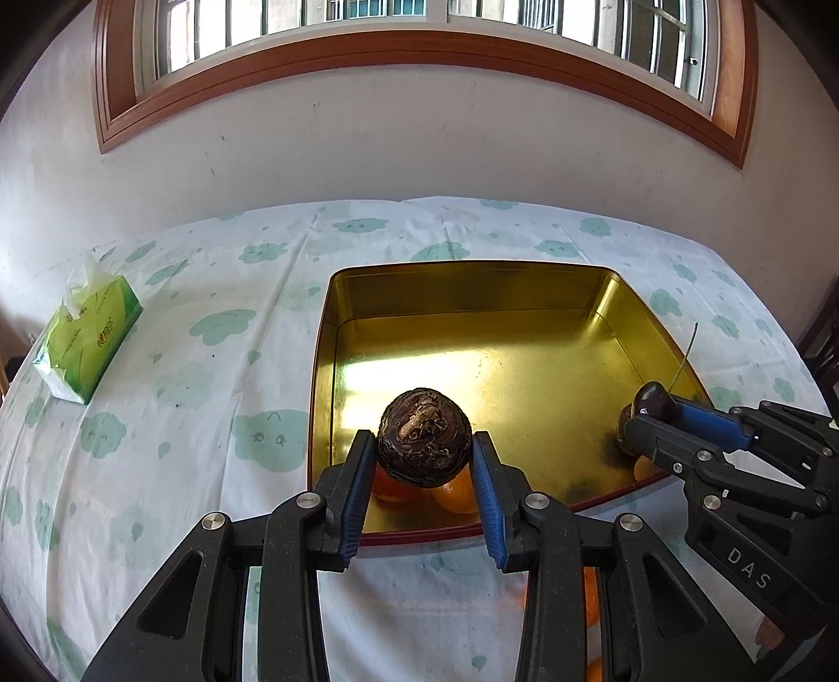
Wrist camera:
The real width of the dark wrinkled fruit at pixel (423, 439) is roughly 3.3 cm.
The z-distance from the camera to the gold metal tray is 23.7 cm.
Between the tomato at pixel (388, 489) and the dark wrinkled fruit at pixel (423, 439), the distance is 5.5 cm.
